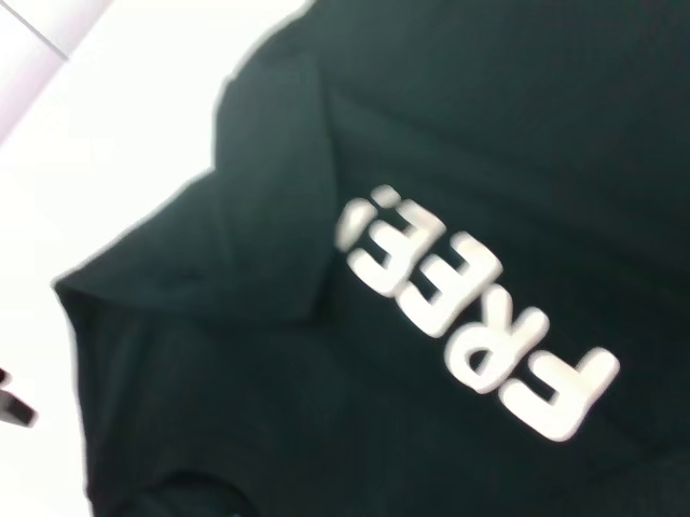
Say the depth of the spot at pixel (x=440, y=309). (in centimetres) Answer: About 34.0 centimetres.
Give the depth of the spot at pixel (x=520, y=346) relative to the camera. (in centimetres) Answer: Around 31.1 centimetres.
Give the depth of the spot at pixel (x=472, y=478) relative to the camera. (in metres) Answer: Estimated at 0.292 metres.
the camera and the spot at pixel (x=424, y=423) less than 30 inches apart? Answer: yes
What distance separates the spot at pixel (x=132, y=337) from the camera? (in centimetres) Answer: The depth is 42.9 centimetres.
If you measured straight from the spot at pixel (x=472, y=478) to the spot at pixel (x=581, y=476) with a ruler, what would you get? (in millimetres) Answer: approx 47 millimetres
